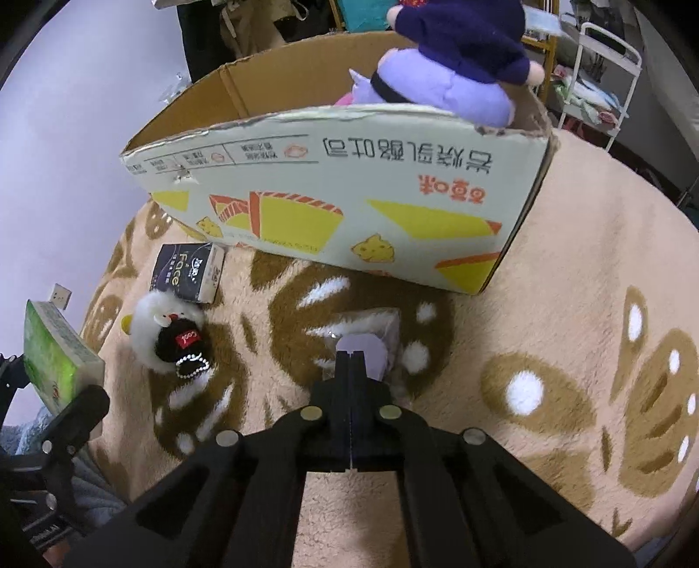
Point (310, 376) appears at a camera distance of 16.1 cm.
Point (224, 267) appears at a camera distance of 20.0 cm.
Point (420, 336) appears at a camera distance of 15.5 cm.
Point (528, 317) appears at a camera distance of 14.4 cm.
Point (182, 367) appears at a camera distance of 16.2 cm.
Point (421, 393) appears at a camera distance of 14.3 cm.
